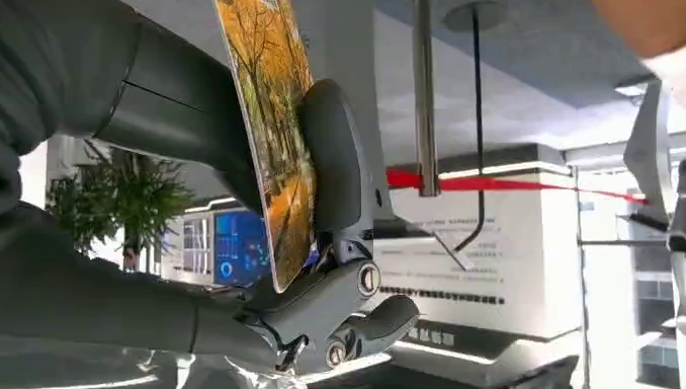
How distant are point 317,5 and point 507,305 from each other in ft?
13.924

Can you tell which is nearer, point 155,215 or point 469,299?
point 155,215

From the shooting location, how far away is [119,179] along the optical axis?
2123 mm

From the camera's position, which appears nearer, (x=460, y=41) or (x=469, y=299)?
(x=460, y=41)

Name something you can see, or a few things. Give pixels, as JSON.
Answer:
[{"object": "card", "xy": [271, 110]}]

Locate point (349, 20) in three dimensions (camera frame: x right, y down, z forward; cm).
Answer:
(1.6, -47.6, 121.2)

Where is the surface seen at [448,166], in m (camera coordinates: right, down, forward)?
(1.228, -0.324, 5.185)

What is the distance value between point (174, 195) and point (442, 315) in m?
3.726

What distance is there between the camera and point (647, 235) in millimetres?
4602

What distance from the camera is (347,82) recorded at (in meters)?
1.191

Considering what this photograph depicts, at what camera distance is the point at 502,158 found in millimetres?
5023

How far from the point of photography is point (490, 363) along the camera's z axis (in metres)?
4.550

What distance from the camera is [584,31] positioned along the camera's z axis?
7.746ft

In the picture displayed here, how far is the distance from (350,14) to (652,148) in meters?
2.548

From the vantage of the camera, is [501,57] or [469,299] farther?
[469,299]

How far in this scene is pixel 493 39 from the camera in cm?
236.9

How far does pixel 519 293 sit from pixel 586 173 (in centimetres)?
177.1

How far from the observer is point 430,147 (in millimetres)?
1447
